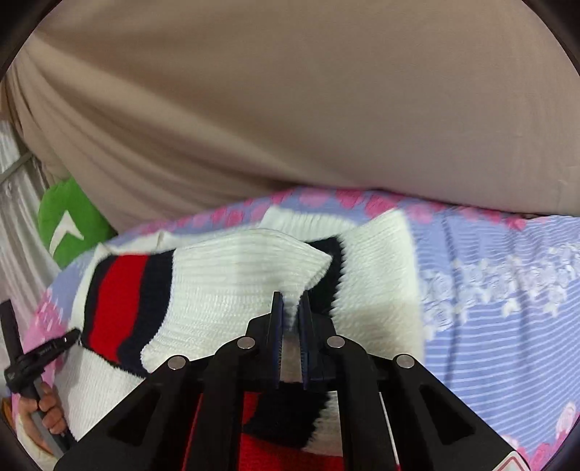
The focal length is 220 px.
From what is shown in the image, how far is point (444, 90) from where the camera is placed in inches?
4.49

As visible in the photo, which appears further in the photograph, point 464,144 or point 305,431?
point 464,144

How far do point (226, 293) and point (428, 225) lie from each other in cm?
17.0

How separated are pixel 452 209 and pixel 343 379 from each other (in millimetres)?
196

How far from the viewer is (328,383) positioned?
0.219 ft

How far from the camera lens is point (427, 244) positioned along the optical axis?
0.15m

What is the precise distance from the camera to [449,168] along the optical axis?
0.16 metres

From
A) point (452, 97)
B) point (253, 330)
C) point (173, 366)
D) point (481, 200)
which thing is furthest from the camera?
point (481, 200)

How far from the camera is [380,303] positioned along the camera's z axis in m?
0.11

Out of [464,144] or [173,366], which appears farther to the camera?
[464,144]

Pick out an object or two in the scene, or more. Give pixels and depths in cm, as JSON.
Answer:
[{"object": "sweater", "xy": [235, 283], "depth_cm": 14.1}]

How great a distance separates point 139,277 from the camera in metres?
0.18

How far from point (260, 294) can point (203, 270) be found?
5.2 cm

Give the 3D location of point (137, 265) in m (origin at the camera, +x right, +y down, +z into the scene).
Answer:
(-0.159, 0.020, 0.195)

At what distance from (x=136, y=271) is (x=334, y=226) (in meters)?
0.20

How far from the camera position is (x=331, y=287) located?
5.06 inches

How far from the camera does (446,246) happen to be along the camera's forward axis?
14.8 centimetres

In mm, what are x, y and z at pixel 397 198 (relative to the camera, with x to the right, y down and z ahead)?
(103, -45, 196)
